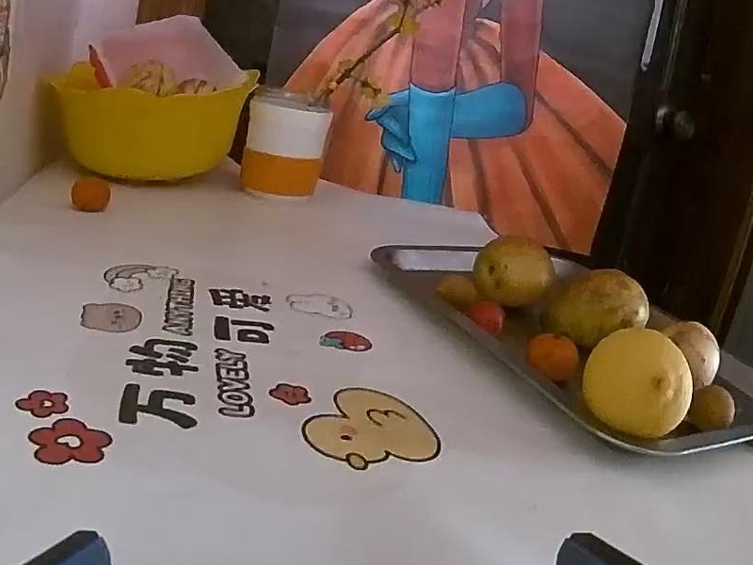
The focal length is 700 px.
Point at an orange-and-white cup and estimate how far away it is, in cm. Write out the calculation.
Location: (288, 130)
Endpoints: (246, 138), (323, 151)
Apparent size = √((323 - 246)² + (151 - 138)²) = 78 px
True size ≈ 7.5 cm
Distance from the camera = focal length · true size / apparent size = 700 · 7.5 / 78 = 67.3 cm
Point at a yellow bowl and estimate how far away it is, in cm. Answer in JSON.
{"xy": [120, 134], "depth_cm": 57.7}
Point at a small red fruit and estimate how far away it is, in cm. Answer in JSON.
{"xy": [487, 313], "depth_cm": 41.5}
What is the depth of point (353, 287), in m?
0.470
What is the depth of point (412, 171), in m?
1.035
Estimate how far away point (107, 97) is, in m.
0.548
